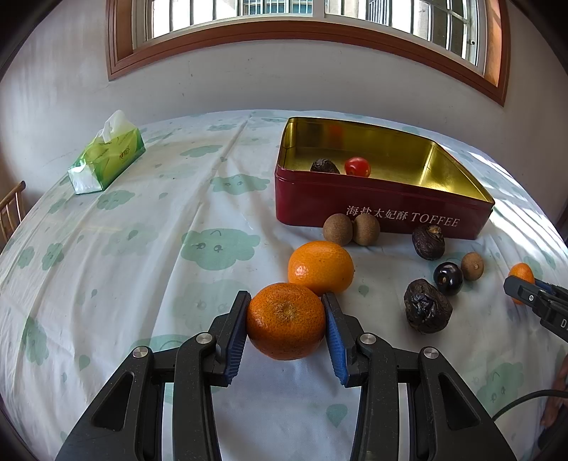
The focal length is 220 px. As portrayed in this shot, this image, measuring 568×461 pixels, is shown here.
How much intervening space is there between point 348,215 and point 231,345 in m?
0.137

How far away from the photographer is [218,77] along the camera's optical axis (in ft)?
1.689

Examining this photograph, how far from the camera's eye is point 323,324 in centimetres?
9.7

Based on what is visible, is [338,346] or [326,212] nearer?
[338,346]

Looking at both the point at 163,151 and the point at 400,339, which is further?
the point at 163,151

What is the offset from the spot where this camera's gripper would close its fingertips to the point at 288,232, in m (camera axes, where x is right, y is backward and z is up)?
(0.003, -0.051, 0.042)

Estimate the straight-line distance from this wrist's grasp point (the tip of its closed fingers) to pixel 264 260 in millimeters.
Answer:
38

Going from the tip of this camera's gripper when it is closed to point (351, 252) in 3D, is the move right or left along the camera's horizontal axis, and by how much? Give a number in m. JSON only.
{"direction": "right", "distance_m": 0.052}

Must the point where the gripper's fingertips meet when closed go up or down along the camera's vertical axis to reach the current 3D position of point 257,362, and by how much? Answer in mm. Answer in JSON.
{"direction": "down", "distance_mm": 34}

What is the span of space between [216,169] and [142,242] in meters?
0.135

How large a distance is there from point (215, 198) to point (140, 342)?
0.508ft

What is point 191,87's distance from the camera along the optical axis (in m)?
0.532

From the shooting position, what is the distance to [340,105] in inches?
22.30

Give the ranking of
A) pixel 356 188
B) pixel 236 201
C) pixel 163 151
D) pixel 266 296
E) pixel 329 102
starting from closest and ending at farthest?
1. pixel 266 296
2. pixel 356 188
3. pixel 236 201
4. pixel 163 151
5. pixel 329 102

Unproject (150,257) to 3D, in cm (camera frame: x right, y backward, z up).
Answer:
(-11.3, -15.9, -1.5)

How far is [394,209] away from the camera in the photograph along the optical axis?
0.543 ft

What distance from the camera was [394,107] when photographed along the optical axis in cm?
54.5

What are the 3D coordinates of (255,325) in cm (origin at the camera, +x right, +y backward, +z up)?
(-1.4, -9.5, -3.9)

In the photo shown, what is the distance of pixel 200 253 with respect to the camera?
164mm

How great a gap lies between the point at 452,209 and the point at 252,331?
7.60 inches

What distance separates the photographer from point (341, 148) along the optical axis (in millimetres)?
302

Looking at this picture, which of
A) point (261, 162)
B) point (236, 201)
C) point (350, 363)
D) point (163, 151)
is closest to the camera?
point (350, 363)

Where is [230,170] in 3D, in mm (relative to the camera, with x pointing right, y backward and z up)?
(-68, -257, 87)

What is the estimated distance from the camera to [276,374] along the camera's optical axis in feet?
0.341

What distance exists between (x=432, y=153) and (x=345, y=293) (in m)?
0.288

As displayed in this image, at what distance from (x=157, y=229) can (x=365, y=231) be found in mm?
184

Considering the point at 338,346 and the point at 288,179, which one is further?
the point at 288,179
